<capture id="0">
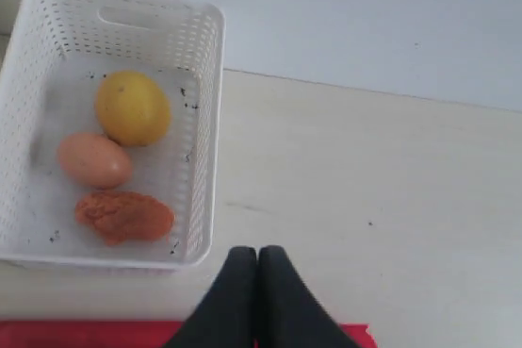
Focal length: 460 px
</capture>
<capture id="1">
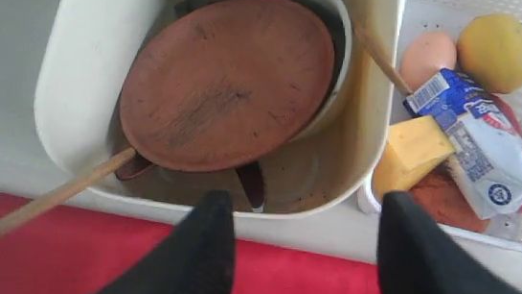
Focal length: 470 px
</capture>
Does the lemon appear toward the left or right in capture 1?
Right.
